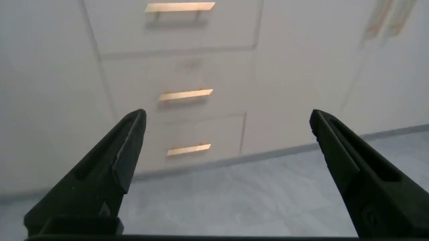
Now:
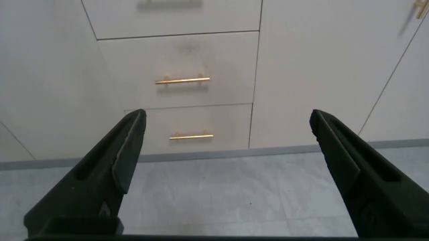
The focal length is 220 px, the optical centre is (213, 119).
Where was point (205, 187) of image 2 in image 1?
[203, 198]
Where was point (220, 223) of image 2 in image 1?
[224, 230]
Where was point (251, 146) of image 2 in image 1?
[242, 154]
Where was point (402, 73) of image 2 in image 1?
[359, 82]
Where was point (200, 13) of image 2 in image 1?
[204, 32]
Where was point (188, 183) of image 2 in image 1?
[185, 196]
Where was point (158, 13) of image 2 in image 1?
[166, 32]
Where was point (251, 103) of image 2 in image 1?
[243, 114]
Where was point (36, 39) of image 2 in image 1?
[32, 57]
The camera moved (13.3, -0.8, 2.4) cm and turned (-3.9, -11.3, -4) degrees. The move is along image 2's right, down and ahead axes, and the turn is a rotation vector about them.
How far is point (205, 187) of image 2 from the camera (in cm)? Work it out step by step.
Match in image 1: (203, 198)
Lens distortion: small
Without the rotation = (203, 198) rotated by (3.9, 11.3, 4) degrees = (241, 183)
Disparity in x = 241 - 205 = 36 px
Pixels from centre = 241 - 213 = 28 px
Depth = (focal length × move right - pixels from centre × move ahead) / disparity = (220 × 13.3 - 28 × 2.4) / 36 = (2926 - 67.2) / 36 = 2858.8 / 36 = 79.4 cm
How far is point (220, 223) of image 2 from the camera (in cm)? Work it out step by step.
Match in image 1: (224, 230)
Lens distortion: small
Without the rotation = (224, 230) rotated by (3.9, 11.3, 4) degrees = (260, 216)
Disparity in x = 260 - 220 = 40 px
Pixels from centre = 260 - 213 = 47 px
Depth = (focal length × move right - pixels from centre × move ahead) / disparity = (220 × 13.3 - 47 × 2.4) / 40 = (2926 - 112.8) / 40 = 2813.2 / 40 = 70.3 cm
